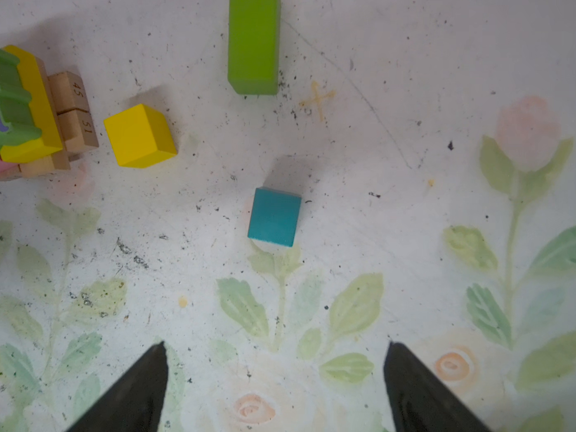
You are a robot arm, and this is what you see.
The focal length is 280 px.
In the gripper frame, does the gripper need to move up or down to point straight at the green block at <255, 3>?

Go up.

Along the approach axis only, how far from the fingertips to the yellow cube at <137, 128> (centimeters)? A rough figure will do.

Approximately 12 cm.

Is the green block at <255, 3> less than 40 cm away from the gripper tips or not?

Yes

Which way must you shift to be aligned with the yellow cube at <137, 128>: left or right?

Left, no doubt.

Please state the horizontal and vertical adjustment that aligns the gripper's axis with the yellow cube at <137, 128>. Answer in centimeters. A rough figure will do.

Move 9 cm left and 5 cm up.

